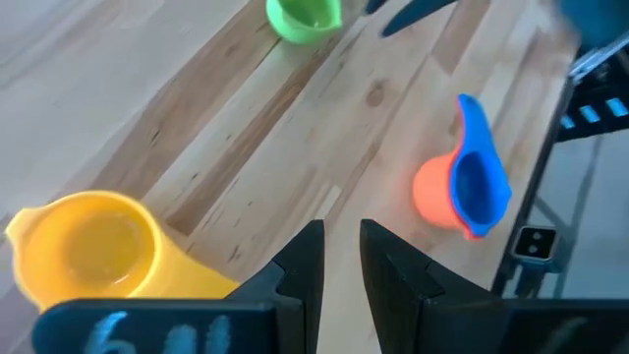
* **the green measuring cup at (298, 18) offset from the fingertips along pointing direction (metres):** 0.248
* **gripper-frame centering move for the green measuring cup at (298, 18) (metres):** left: 0.029 and up: 0.098
